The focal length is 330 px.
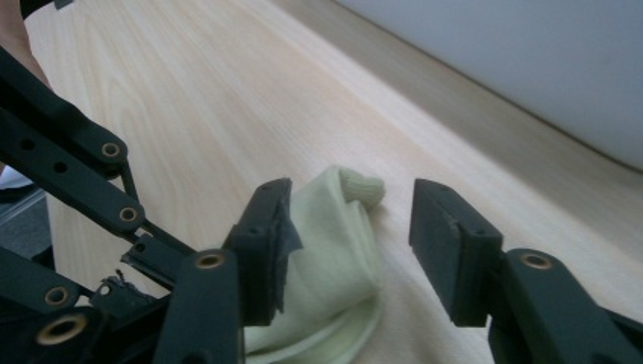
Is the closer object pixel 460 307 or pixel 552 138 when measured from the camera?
pixel 460 307

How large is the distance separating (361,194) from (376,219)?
0.027 metres

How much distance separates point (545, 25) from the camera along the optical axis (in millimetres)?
115

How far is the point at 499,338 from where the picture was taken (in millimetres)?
67

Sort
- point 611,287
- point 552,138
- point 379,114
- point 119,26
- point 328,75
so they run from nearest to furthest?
point 611,287 → point 552,138 → point 379,114 → point 328,75 → point 119,26

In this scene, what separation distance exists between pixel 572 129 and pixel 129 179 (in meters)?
0.177

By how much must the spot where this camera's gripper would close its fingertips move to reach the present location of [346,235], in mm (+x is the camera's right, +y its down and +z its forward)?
(0, 12, 2)

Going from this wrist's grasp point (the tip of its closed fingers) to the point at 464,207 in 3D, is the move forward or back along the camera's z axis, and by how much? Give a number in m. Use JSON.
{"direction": "back", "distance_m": 0.031}

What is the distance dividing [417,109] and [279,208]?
0.123m

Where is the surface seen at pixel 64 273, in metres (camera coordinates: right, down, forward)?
(-0.137, 0.049, 0.175)

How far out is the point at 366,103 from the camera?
18.8cm

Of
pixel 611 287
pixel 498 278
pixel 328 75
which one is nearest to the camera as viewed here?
pixel 498 278

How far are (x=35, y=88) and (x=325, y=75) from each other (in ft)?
0.484

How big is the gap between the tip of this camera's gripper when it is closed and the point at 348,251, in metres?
0.018

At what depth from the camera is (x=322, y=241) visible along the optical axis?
4.61 inches

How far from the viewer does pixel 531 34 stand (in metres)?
0.122

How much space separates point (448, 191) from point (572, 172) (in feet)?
0.292

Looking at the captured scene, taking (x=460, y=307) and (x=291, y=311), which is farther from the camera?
(x=291, y=311)

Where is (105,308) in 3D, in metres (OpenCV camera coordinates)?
(-0.065, 0.038, 0.098)

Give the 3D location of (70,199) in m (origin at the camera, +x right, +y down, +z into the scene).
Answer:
(-0.078, 0.006, 0.103)

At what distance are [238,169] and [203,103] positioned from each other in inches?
2.73

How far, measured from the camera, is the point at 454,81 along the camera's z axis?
182mm

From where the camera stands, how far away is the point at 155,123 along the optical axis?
22.6cm

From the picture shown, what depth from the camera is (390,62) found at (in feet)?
0.661

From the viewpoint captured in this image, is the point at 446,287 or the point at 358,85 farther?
the point at 358,85

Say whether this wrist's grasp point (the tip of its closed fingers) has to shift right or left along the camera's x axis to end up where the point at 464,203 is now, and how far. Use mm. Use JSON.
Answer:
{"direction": "right", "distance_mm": 27}

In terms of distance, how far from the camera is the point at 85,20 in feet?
1.113
